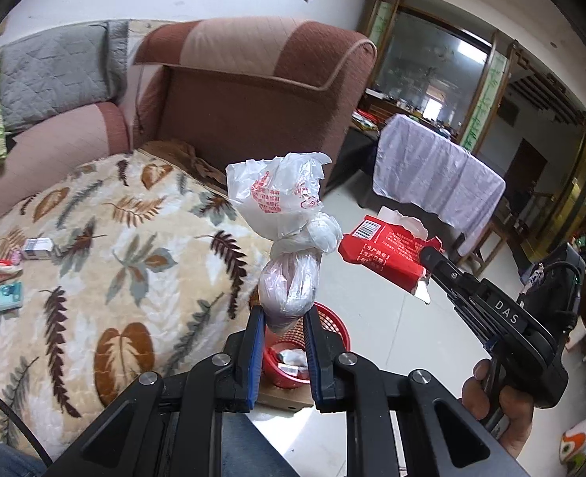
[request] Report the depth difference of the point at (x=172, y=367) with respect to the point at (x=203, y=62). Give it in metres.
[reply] -0.242
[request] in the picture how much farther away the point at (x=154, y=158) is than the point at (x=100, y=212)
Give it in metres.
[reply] 0.272
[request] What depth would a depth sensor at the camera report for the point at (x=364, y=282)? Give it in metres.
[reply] 1.155
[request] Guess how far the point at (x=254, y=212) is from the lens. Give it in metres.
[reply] 0.116
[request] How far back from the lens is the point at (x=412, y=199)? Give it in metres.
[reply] 1.583
